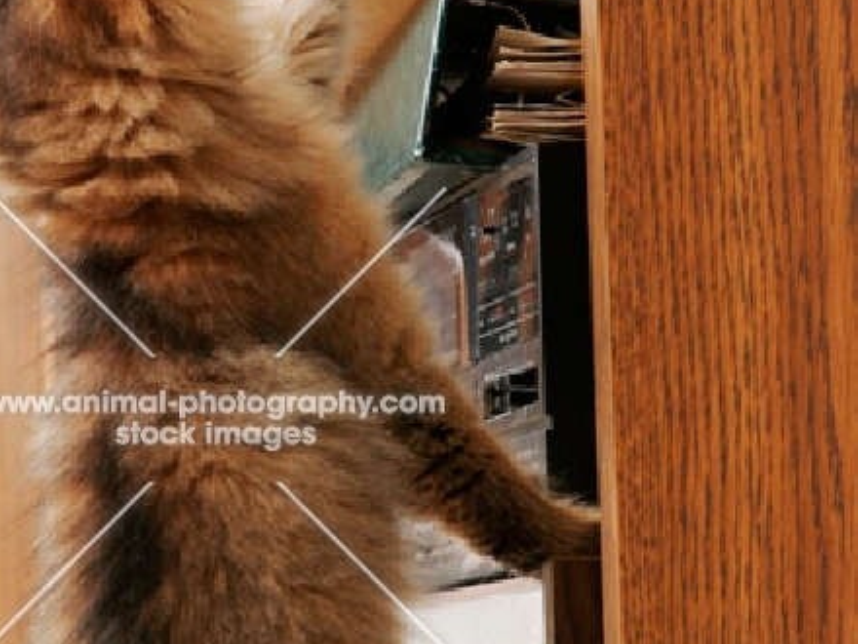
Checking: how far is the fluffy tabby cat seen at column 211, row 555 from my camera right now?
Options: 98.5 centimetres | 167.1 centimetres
98.5 centimetres
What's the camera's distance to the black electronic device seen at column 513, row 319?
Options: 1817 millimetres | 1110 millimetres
1110 millimetres
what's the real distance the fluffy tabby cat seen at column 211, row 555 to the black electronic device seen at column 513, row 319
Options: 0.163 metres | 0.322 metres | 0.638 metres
0.163 metres
